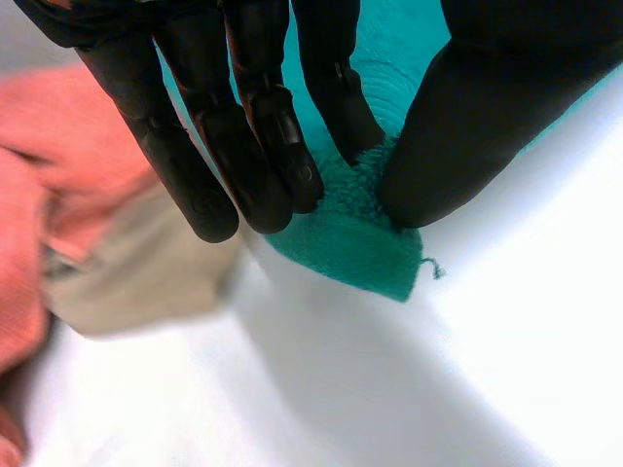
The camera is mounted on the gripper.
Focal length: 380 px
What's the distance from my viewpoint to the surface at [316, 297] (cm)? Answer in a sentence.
From the lens, the surface at [316, 297] is about 22 cm away.
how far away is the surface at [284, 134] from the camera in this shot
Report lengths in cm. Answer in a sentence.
From the lens, the surface at [284, 134] is about 13 cm away.
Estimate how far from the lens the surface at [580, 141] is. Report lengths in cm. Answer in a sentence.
Measured from the camera, the surface at [580, 141] is 21 cm away.
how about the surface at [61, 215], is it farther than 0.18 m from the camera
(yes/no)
Yes.
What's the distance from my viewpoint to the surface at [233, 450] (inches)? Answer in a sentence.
The distance between the lens and the surface at [233, 450] is 8 in.
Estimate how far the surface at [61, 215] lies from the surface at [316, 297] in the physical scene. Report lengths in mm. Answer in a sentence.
The vector from the surface at [316, 297] to the surface at [61, 215] has a length of 191 mm.
